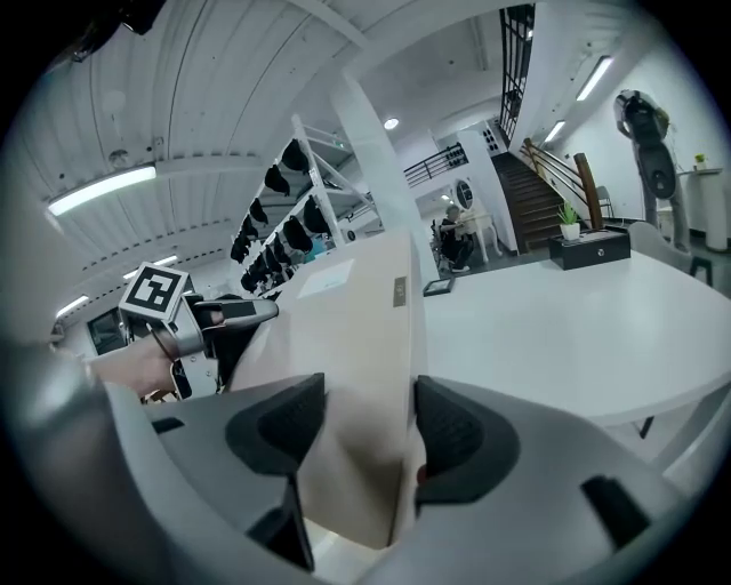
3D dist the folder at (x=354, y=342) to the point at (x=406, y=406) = 5 cm
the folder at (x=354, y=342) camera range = 12 cm
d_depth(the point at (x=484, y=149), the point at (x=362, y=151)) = 93 cm
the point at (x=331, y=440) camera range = 8 cm
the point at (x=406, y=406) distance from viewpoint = 8 cm
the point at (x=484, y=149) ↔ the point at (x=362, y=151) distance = 253 cm
